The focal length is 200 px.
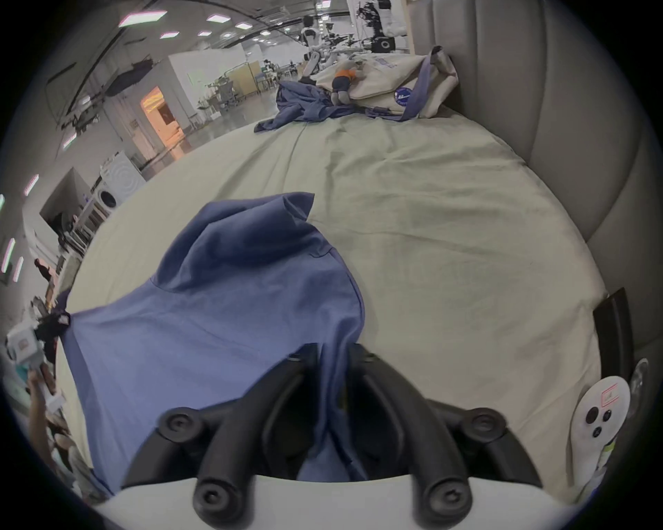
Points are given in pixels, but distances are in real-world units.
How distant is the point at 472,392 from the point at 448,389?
18 mm

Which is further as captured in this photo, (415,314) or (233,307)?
(233,307)

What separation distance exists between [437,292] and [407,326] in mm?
33

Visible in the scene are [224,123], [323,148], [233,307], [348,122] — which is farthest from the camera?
[224,123]

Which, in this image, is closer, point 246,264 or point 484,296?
point 484,296

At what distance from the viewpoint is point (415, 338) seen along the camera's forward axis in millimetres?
112

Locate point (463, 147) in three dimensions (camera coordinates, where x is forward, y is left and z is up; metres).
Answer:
(0.204, -0.188, 0.168)

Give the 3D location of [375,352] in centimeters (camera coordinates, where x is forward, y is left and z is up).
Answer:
(11.3, -2.7, -5.4)

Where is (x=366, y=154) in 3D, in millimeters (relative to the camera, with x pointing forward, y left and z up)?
(230, -46, 146)

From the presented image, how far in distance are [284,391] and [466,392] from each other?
0.107 m

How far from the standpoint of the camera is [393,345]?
0.113 m

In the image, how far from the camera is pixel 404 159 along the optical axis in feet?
0.689

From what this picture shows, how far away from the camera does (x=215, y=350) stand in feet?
0.408

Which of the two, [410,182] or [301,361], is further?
[410,182]

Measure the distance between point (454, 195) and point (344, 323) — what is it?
0.164 m

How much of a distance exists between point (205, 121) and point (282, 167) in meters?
6.566

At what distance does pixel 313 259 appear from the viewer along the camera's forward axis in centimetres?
14.5

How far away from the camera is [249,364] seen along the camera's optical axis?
0.117 meters

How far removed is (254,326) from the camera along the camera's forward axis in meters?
0.132

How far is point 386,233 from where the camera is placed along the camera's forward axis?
157 millimetres

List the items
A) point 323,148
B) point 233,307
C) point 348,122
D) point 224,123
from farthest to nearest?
1. point 224,123
2. point 348,122
3. point 323,148
4. point 233,307

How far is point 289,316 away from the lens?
13.0cm

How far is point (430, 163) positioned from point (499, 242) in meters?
0.127
